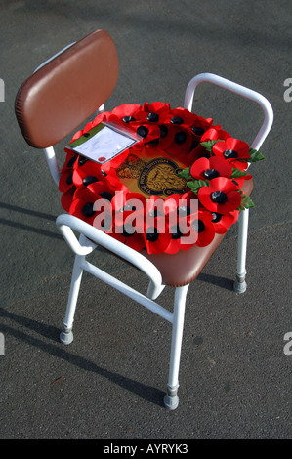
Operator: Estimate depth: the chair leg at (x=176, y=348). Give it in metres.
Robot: 1.74
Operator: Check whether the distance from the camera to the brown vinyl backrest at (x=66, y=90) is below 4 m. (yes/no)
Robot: yes
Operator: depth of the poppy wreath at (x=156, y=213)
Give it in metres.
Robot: 1.60
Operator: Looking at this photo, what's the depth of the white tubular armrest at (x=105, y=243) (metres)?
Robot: 1.46
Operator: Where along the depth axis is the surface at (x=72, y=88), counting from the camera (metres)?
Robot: 1.67
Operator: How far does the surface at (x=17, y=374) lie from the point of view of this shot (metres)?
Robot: 1.95
